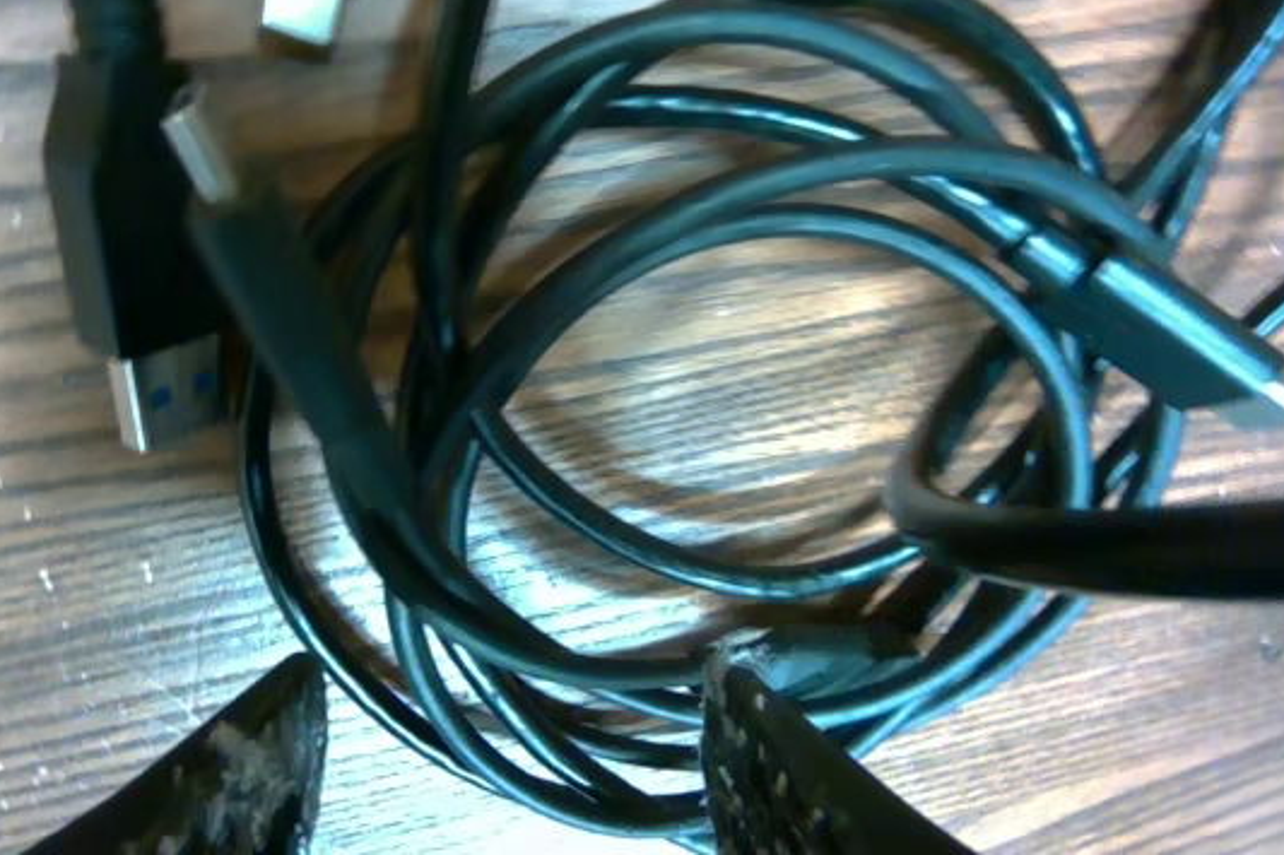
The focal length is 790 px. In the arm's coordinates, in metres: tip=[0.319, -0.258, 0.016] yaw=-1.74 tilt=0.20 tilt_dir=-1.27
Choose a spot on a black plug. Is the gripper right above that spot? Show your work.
Black plug: pixel (143, 292)
Going straight down, the gripper lands at: (506, 648)
Gap right in the picture ≈ -0.039 m
Gap up in the picture ≈ 0.048 m
Picture right, in the arm's axes = (cos(yaw), sin(yaw)) = (cos(-1.74), sin(-1.74)) = (-0.168, -0.986)
Picture up, in the arm's axes = (-sin(yaw), cos(yaw)) = (0.986, -0.168)
Move = gap right · picture right + gap up · picture up = -0.039 · (-0.168, -0.986) + 0.048 · (0.986, -0.168) = (0.054, 0.030) m
Target = tip + move = (0.319, -0.258) + (0.054, 0.030) = (0.373, -0.228) m
Length of the move = √(0.054² + 0.030²) = 0.062 m
Lined up (within 0.02 m)? 0.062 ≥ 0.02, so no
